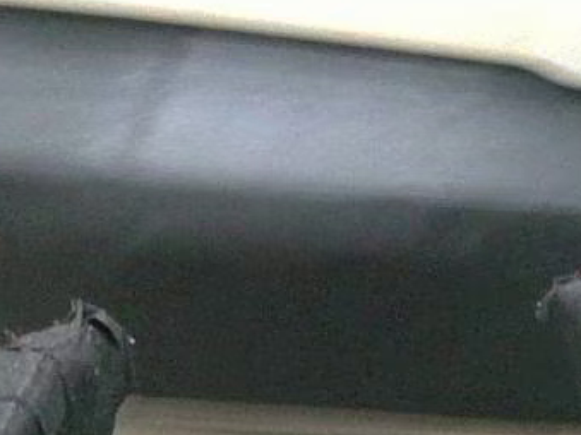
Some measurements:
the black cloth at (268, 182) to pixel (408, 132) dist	6.6 centimetres
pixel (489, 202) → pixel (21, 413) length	18.2 centimetres
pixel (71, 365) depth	8.3 centimetres
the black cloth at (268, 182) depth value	22.4 centimetres
